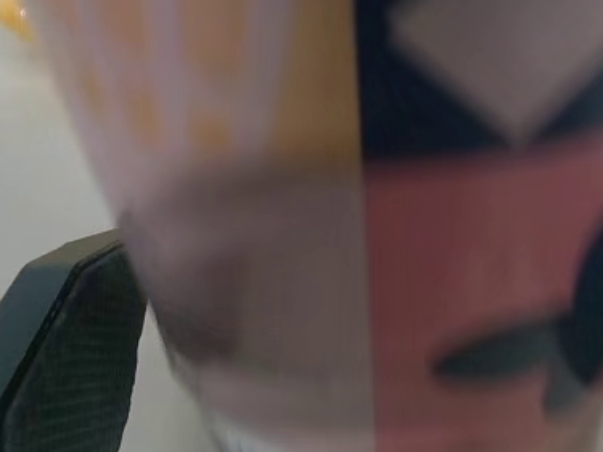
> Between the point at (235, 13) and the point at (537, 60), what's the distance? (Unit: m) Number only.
0.021
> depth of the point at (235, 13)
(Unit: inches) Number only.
1.5
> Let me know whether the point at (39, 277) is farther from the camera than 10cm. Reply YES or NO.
NO
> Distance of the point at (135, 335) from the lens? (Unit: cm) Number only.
8.4
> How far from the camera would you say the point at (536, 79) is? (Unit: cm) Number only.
4.4
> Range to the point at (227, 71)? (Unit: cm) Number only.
4.0
